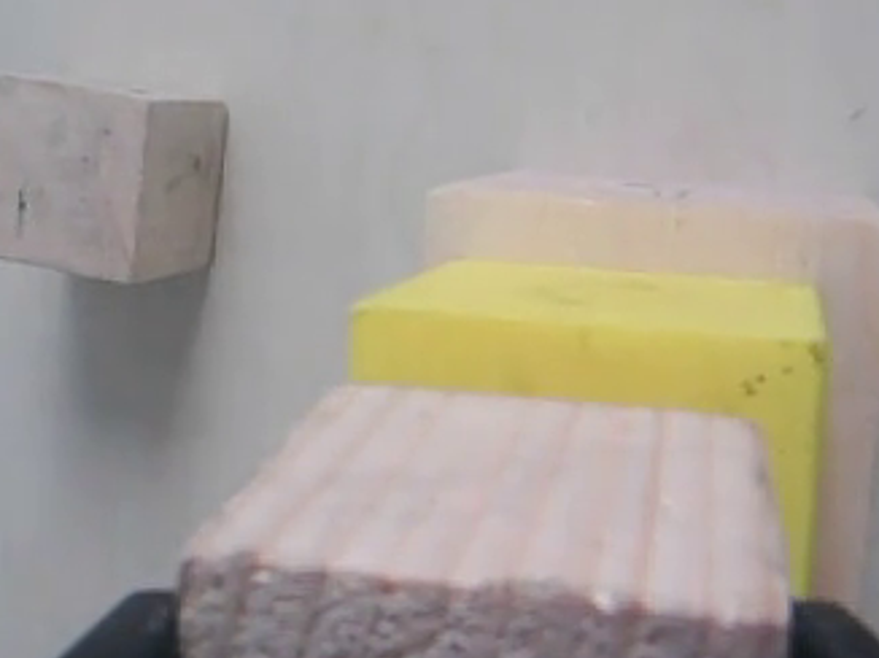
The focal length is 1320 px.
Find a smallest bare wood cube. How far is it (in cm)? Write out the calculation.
Position in the image: (101, 176)
Edges: (85, 276), (109, 88)
Size in pixels = √((109 − 85)² + (276 − 88)²) = 190 px
Physical size ≈ 4.0 cm
Distance from the camera = focal length × physical size / size in pixels = 1320 × 4.0 / 190 = 27.8 cm
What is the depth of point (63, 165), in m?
0.28
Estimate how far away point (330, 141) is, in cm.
30.9
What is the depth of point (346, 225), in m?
0.31
